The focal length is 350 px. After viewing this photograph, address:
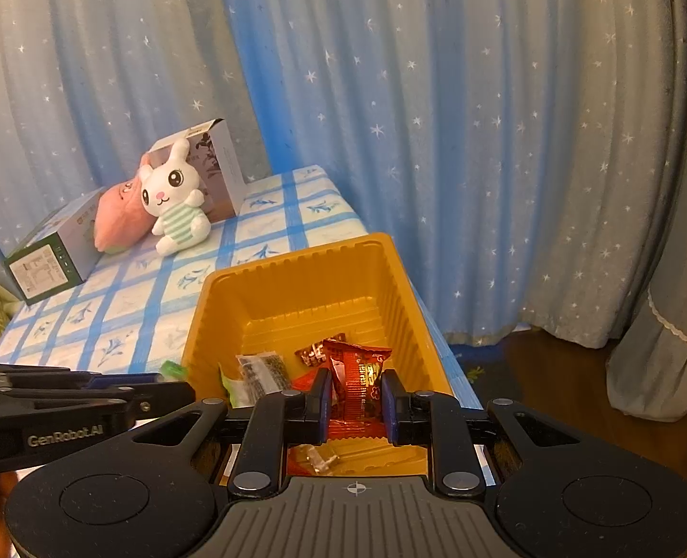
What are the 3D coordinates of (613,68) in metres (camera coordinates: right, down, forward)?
(0.676, -0.548, 0.597)

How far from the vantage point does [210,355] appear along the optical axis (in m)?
0.328

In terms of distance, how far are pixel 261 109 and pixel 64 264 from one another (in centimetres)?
56.2

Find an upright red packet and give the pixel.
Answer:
(359, 381)

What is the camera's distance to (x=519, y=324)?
1.214 metres

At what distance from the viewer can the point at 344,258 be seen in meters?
0.398

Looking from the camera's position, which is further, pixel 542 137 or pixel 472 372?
pixel 472 372

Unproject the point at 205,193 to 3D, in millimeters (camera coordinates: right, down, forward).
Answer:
(-259, -161, 625)

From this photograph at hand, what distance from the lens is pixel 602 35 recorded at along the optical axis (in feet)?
1.827

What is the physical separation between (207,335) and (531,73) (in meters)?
0.855

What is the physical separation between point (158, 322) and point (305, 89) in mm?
595

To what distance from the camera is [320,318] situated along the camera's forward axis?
40.0cm

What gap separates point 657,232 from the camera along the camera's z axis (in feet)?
2.478

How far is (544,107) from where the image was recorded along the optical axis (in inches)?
27.60

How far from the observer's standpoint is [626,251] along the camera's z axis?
0.839 metres

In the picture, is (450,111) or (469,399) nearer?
(469,399)

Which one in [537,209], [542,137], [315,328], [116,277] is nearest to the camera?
[315,328]

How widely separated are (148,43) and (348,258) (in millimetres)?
801
